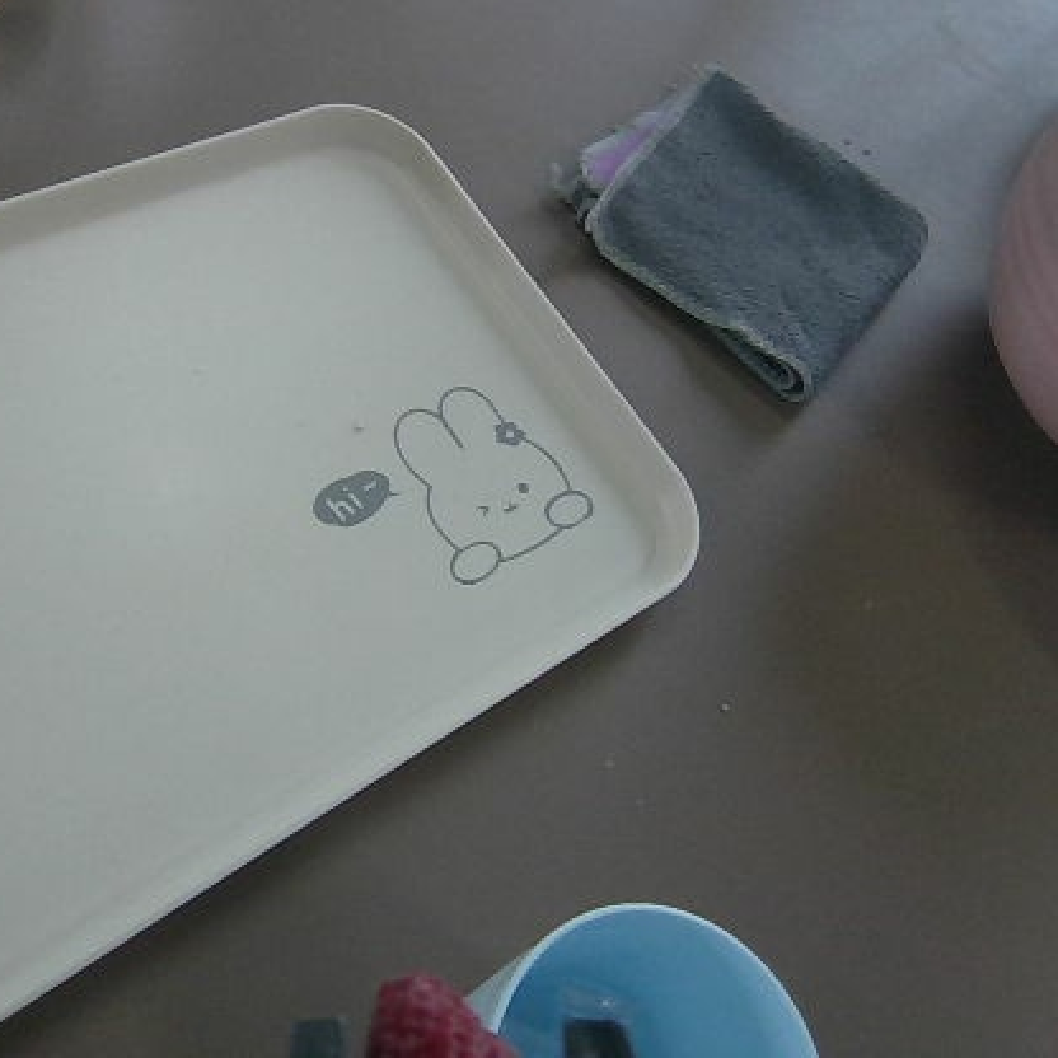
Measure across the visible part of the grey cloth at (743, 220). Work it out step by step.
Real span: about 12.4 cm
Opposite edges: (627, 128), (868, 319)
Span in the image = sqrt((868 - 627)^2 + (319 - 128)^2) = 308 px
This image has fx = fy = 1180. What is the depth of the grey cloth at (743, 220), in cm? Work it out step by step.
Distance = focal length * real span / span in the image = 1180 * 12.4 / 308 = 47.5 cm
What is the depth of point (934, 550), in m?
0.43
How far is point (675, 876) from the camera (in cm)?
35.0
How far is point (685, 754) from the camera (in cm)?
37.0
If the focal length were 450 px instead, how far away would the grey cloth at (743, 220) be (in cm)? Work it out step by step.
Distance = focal length * real span / span in the image = 450 * 12.4 / 308 = 18.1 cm
